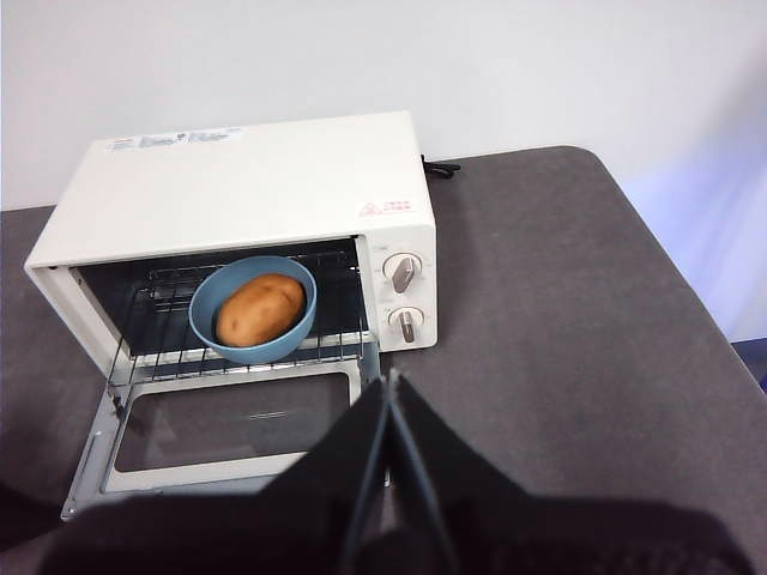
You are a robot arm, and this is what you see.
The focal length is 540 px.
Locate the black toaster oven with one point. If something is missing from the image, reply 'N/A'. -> N/A
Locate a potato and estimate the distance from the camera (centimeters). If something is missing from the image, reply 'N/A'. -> column 258, row 309, 49.7 cm
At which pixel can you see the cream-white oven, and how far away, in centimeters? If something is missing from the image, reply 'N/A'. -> column 251, row 180, 53.1 cm
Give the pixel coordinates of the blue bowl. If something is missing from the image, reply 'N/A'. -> column 210, row 331
